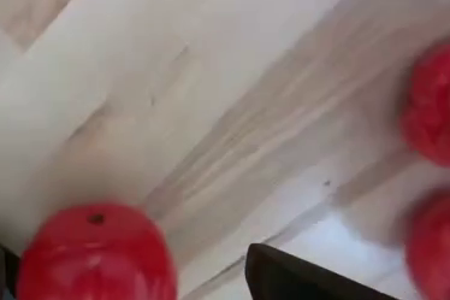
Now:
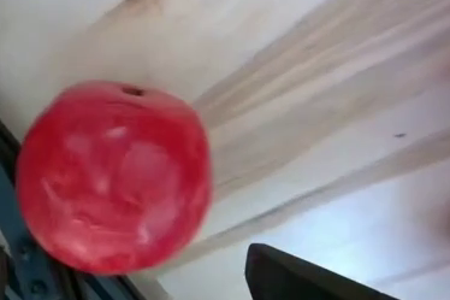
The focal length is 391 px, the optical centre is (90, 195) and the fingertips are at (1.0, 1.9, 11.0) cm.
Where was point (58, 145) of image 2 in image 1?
[46, 276]
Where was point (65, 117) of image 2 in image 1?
[47, 253]
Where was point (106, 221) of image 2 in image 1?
out of view
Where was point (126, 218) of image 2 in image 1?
out of view
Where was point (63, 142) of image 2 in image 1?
[49, 274]
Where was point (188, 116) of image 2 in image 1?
[142, 228]
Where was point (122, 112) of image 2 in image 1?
[90, 243]
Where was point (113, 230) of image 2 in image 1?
out of view
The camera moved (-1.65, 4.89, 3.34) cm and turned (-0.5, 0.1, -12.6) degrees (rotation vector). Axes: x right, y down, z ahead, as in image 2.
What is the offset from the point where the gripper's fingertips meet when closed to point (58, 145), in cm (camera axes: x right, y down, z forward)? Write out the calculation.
Same point in image 1: (46, 276)
Lens distortion: small
Corrected for the turn = (46, 276) rotated by (0.5, -0.1, 12.6) degrees = (29, 261)
Parallax in y = 261 - 145 = 116 px
Pixels from centre = 261 - 195 = 66 px
Depth = (focal length * move down - pixels from centre * move ahead) / parallax = (391 * 4.89 - 66 * 3.34) / 116 = (1911.99 - 220.44) / 116 = 1691.55 / 116 = 14.6 cm
Right of the camera = (x - centre x) * depth / focal length = (58 - 90) * 14.6 / 391 = -1.2 cm
Down from the camera = (y - centre y) * depth / focal length = (145 - 195) * 14.6 / 391 = -1.9 cm
From the fingertips = (right, down, depth) - fingertips = (-1.2, -1.9, 14.6) - (1.0, 1.9, 11.0) = (-2.2, -3.8, 3.6) cm
Between the fingers? no
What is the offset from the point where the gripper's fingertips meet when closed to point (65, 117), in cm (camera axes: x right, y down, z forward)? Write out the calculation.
Same point in image 1: (47, 253)
Lens distortion: small
Corrected for the turn = (47, 253) rotated by (0.5, -0.1, 12.6) degrees = (35, 239)
Parallax in y = 239 - 117 = 122 px
Pixels from centre = 239 - 195 = 44 px
Depth = (focal length * move down - pixels from centre * move ahead) / parallax = (391 * 4.89 - 44 * 3.34) / 122 = (1911.99 - 146.96) / 122 = 1765.03 / 122 = 14.5 cm
Right of the camera = (x - centre x) * depth / focal length = (65 - 90) * 14.5 / 391 = -0.9 cm
Down from the camera = (y - centre y) * depth / focal length = (117 - 195) * 14.5 / 391 = -2.9 cm
From the fingertips = (right, down, depth) - fingertips = (-0.9, -2.9, 14.5) - (1.0, 1.9, 11.0) = (-1.9, -4.8, 3.5) cm
Between the fingers? no
